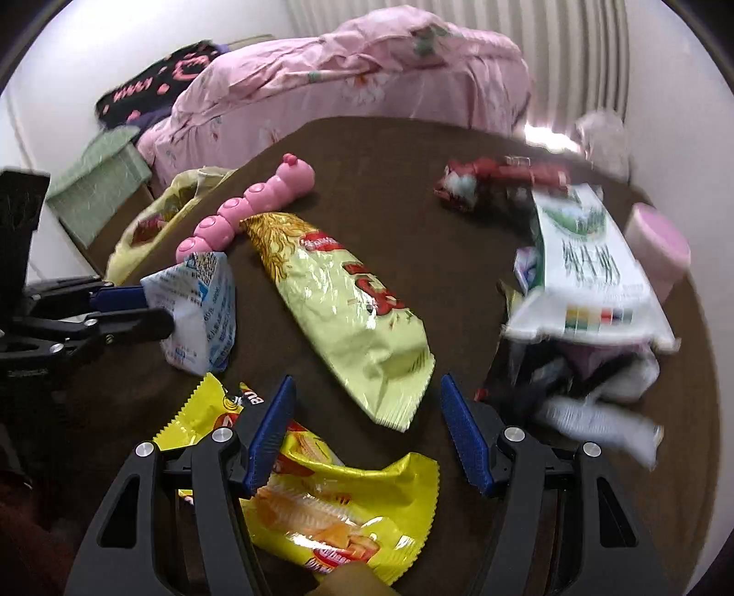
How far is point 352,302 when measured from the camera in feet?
0.40

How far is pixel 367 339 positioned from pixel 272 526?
0.286 feet

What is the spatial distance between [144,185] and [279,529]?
6.125ft

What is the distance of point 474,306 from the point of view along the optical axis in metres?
0.15

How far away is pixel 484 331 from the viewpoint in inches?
5.44

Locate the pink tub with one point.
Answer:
(656,247)

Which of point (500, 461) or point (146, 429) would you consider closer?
point (500, 461)

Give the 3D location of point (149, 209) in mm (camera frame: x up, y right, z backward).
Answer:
(167, -369, -354)

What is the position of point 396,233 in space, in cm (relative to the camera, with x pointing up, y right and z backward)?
(5.1, 2.0, -19.1)

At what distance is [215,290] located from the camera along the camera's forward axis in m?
0.14

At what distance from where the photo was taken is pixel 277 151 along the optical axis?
32.4 centimetres

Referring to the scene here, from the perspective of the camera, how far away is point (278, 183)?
0.685 ft

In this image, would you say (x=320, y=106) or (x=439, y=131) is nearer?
(x=439, y=131)

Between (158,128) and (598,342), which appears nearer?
(598,342)

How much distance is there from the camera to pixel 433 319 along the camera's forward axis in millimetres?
146

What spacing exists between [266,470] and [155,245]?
270mm

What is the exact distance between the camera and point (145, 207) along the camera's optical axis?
54.66 inches

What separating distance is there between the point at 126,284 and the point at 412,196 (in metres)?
0.28

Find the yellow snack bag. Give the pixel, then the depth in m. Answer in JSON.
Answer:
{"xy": [330, 499], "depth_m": 0.090}
